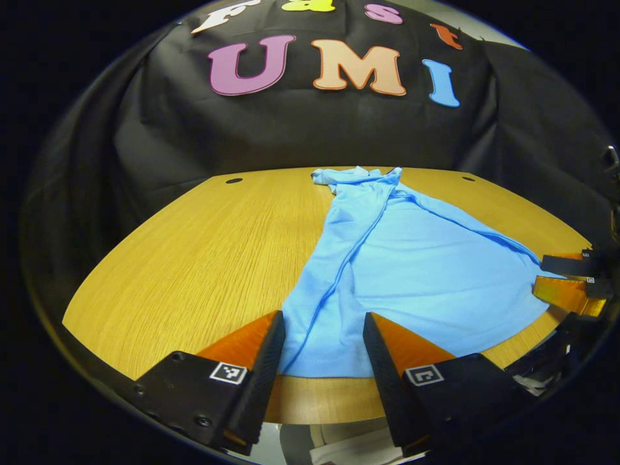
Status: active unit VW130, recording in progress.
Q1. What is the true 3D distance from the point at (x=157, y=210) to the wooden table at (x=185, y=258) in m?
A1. Estimated: 0.656 m.

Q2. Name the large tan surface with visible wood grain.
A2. A wooden table

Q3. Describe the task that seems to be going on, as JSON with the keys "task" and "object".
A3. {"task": "folding or spreading out cloth", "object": "light blue fabric item"}

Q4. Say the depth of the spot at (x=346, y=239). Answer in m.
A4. The spot at (x=346, y=239) sits about 0.249 m away.

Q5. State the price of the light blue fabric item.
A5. Can't tell from the photo

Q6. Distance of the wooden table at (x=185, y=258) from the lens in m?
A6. Depth: 0.240 m.

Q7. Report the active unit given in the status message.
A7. The active unit is VW130.

